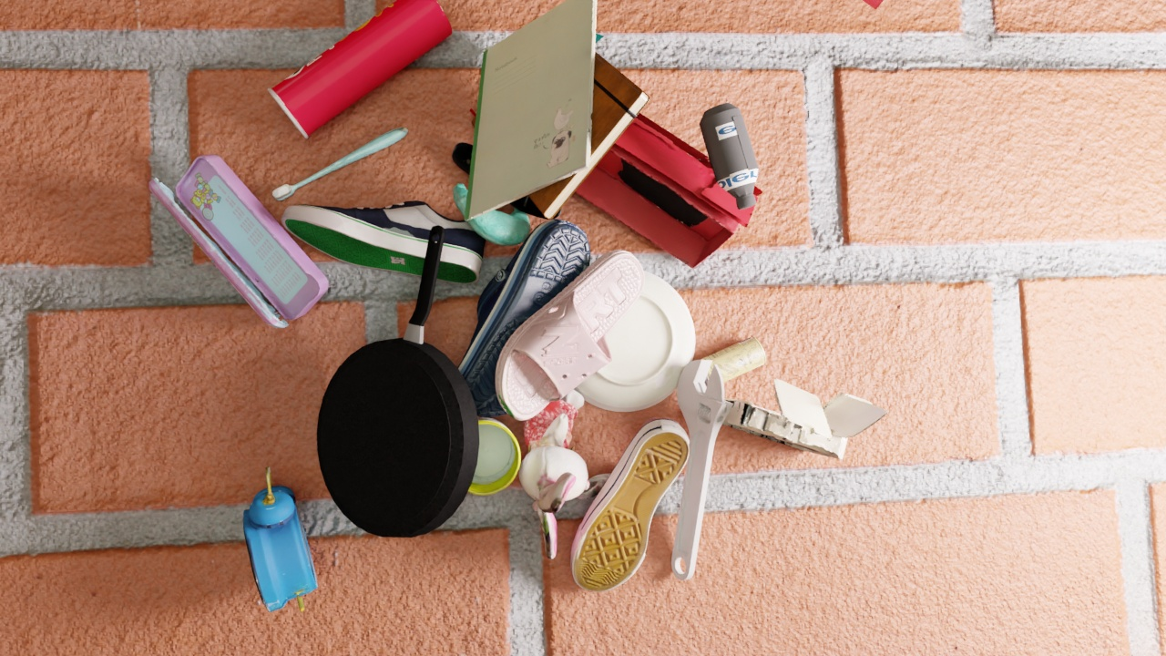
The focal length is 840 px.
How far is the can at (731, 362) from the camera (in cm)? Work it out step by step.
Opposite edges: (717, 368), (763, 347)
Real size across the line of sight: about 6.3 cm
Size in pixels = sqrt((763 - 717)^2 + (368 - 347)^2) = 51 px
Distance = focal length * real size / size in pixels = 840 * 6.3 / 51 = 103.8 cm
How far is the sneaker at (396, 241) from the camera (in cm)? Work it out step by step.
Opposite edges: (281, 216), (483, 250)
Real size across the line of sight: about 24.4 cm
Size in pixels = sqrt((483 - 281)^2 + (250 - 216)^2) = 205 px
Distance = focal length * real size / size in pixels = 840 * 24.4 / 205 = 100.0 cm
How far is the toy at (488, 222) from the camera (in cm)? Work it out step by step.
Opposite edges: (453, 195), (530, 232)
Real size across the line of sight: about 10.2 cm
Size in pixels = sqrt((530 - 453)^2 + (232 - 195)^2) = 85 px
Distance = focal length * real size / size in pixels = 840 * 10.2 / 85 = 100.8 cm
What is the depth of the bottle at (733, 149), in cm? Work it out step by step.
Opposite edges: (716, 105), (748, 208)
Real size across the line of sight: about 11.4 cm
Size in pixels = sqrt((748 - 716)^2 + (208 - 105)^2) = 108 px
Distance = focal length * real size / size in pixels = 840 * 11.4 / 108 = 88.7 cm
